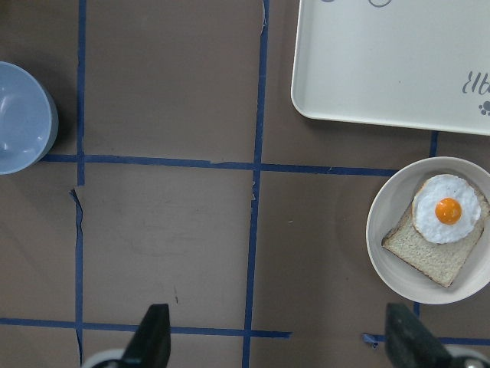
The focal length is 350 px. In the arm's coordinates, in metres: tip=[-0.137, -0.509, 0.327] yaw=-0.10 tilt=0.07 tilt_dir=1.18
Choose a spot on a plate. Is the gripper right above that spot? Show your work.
Plate: pixel (393, 198)
Where the gripper would land: (253, 215)
Gap right in the image ≈ 0.193 m
Gap up in the image ≈ 0.019 m
Image right, in the arm's axes = (cos(yaw), sin(yaw)) = (cos(-0.10), sin(-0.10)) = (0.995, -0.100)
Image up, in the arm's axes = (-sin(yaw), cos(yaw)) = (0.100, 0.995)
Move = gap right × image right + gap up × image up = 0.193 × (0.995, -0.100) + 0.019 × (0.100, 0.995) = (0.194, 0.000) m
Target = tip + move = (-0.137, -0.509) + (0.194, 0.000) = (0.057, -0.509) m
Distance to move = √(0.194² + 0.000²) = 0.194 m
Lined up (within 0.02 m)? 0.194 ≥ 0.02, so no
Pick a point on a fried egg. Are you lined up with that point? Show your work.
Fried egg: pixel (446, 210)
Where the gripper would land: (253, 215)
Gap right in the image ≈ 0.251 m
Gap up in the image ≈ 0.005 m
Image right, in the arm's axes = (cos(yaw), sin(yaw)) = (cos(-0.10), sin(-0.10)) = (0.995, -0.100)
Image up, in the arm's axes = (-sin(yaw), cos(yaw)) = (0.100, 0.995)
Move = gap right × image right + gap up × image up = 0.251 × (0.995, -0.100) + 0.005 × (0.100, 0.995) = (0.250, -0.020) m
Target = tip + move = (-0.137, -0.509) + (0.250, -0.020) = (0.113, -0.529) m
Distance to move = √(0.250² + (-0.020)²) = 0.251 m
Lined up (within 0.02 m)? 0.251 ≥ 0.02, so no
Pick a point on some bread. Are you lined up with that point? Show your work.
Bread: pixel (439, 261)
Where the gripper would land: (253, 215)
Gap right in the image ≈ 0.251 m
Gap up in the image ≈ -0.065 m
Image right, in the arm's axes = (cos(yaw), sin(yaw)) = (cos(-0.10), sin(-0.10)) = (0.995, -0.100)
Image up, in the arm's axes = (-sin(yaw), cos(yaw)) = (0.100, 0.995)
Move = gap right × image right + gap up × image up = 0.251 × (0.995, -0.100) + (-0.065) × (0.100, 0.995) = (0.243, -0.090) m
Target = tip + move = (-0.137, -0.509) + (0.243, -0.090) = (0.106, -0.599) m
Distance to move = √(0.243² + (-0.090)²) = 0.259 m
Lined up (within 0.02 m)? 0.259 ≥ 0.02, so no
